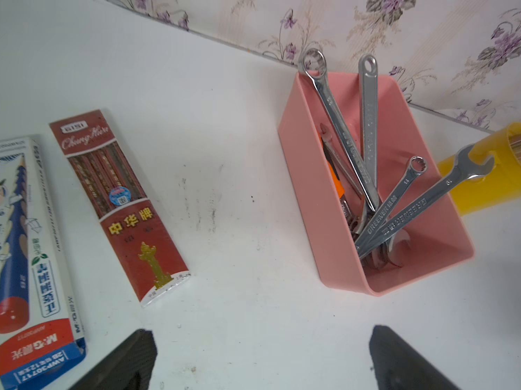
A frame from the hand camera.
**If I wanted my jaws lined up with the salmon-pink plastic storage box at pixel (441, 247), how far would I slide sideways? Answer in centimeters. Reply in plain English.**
21.2 centimetres to the right, more or less.

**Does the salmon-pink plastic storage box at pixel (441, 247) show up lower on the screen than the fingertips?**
No.

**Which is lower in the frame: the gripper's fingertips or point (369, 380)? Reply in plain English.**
In the frame, point (369, 380) appears lower than the gripper's fingertips.

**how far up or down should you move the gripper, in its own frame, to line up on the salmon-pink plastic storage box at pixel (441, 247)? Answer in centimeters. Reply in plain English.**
For the arm to point straight at the salmon-pink plastic storage box at pixel (441, 247), its up/down shift in the end effector's frame is 8.0 centimetres down.

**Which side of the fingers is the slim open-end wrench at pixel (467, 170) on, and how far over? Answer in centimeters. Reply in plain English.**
For the slim open-end wrench at pixel (467, 170): 23.2 centimetres to the right.

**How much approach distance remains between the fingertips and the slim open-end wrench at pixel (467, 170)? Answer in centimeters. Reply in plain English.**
19.4 centimetres.

